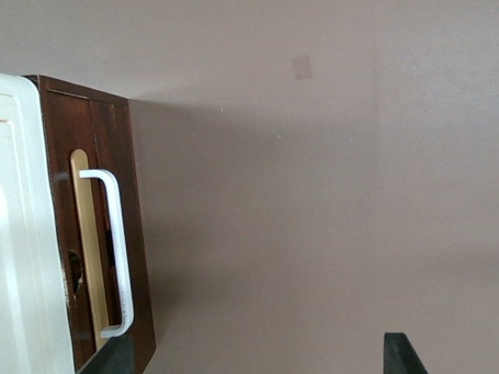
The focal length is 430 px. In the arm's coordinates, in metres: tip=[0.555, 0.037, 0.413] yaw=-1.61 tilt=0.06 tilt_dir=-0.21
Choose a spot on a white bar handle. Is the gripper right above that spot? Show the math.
White bar handle: at (104, 176)
Spot straight below the gripper: (273, 191)
Offset right in the image ≈ -0.171 m
Offset up in the image ≈ 0.033 m
Image right, in the arm's axes = (cos(yaw), sin(yaw)) = (cos(-1.61), sin(-1.61)) = (-0.039, -0.999)
Image up, in the arm's axes = (-sin(yaw), cos(yaw)) = (0.999, -0.039)
Move = offset right × image right + offset up × image up = -0.171 × (-0.039, -0.999) + 0.033 × (0.999, -0.039) = (0.040, 0.170) m
Goal = tip + move = (0.555, 0.037) + (0.040, 0.170) = (0.595, 0.207) m
Distance to move = √(0.040² + 0.170²) = 0.175 m
Lined up (within 0.02 m)? 0.175 ≥ 0.02, so no
